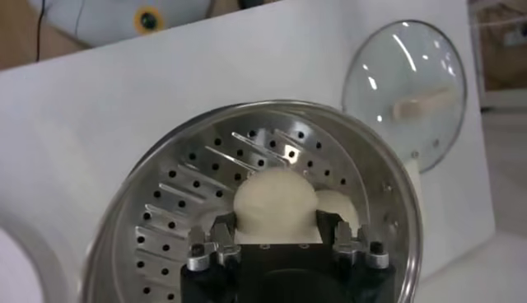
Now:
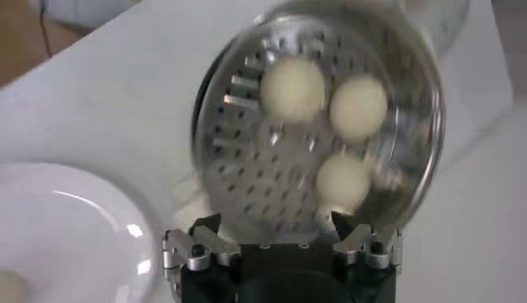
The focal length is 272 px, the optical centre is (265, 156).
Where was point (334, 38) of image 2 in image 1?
[314, 140]
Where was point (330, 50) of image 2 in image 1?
[307, 151]
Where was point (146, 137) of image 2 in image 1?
[78, 184]
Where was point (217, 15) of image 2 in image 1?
[202, 75]
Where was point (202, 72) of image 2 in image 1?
[167, 129]
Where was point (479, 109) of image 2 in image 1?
[457, 233]
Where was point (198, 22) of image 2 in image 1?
[179, 77]
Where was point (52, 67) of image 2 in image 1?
out of view
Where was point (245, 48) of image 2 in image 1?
[206, 129]
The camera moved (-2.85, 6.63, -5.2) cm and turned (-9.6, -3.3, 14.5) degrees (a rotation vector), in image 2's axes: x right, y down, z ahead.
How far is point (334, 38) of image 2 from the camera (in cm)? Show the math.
Same point in image 1: (314, 140)
Lens distortion: small
Corrected for the turn = (314, 140) rotated by (9.6, 3.3, -14.5) degrees = (320, 79)
Shift in y = 79 - 38 = 41 px
Pixels from centre = 79 - 156 = -77 px
Depth = (focal length * move down - pixels from centre * move ahead) / shift = (272 * 6.63 - (-77) * (-5.2)) / 41 = (1803.36 - 400.4) / 41 = 1402.96 / 41 = 34.2 cm
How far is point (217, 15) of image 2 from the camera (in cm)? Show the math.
Same point in image 1: (202, 75)
Lens distortion: small
Corrected for the turn = (202, 75) rotated by (9.6, 3.3, -14.5) degrees = (190, 42)
Shift in x = 190 - 217 = -27 px
Pixels from centre = 190 - 265 = -75 px
Depth = (focal length * move right - pixels from centre * move ahead) / shift = (272 * (-2.85) - (-75) * (-5.2)) / (-27) = (-775.2 - 390) / (-27) = -1165.2 / (-27) = 43.2 cm
